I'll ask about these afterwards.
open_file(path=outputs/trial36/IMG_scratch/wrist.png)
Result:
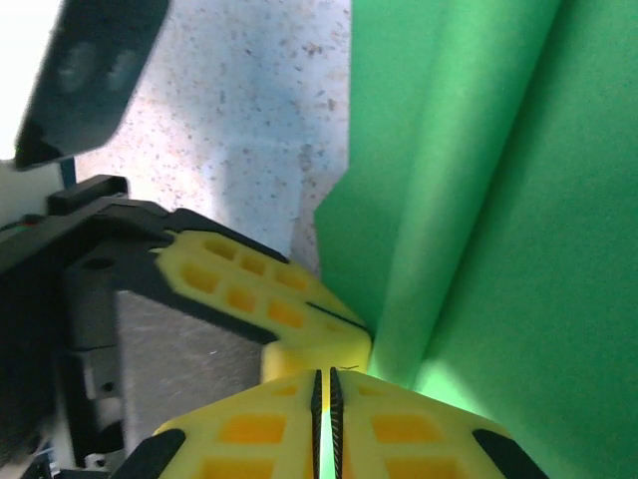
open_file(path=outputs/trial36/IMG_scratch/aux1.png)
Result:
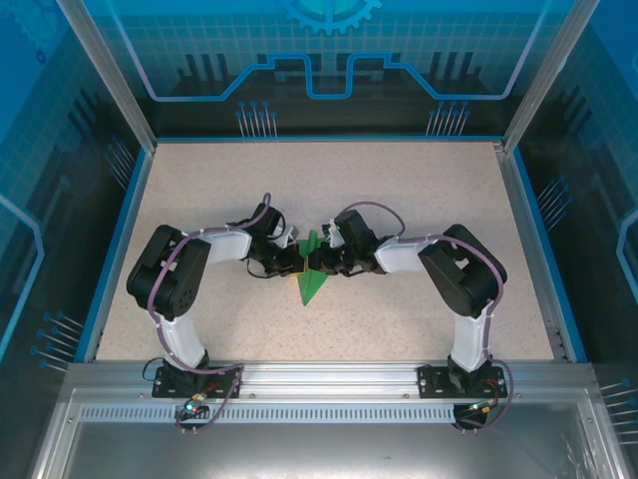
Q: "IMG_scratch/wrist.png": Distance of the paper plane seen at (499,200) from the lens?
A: 8.3 centimetres.
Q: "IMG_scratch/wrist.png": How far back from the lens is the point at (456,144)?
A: 7.7 centimetres.
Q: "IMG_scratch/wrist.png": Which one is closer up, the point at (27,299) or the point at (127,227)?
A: The point at (27,299).
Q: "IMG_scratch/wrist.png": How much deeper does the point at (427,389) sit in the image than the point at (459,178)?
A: 2.4 centimetres.
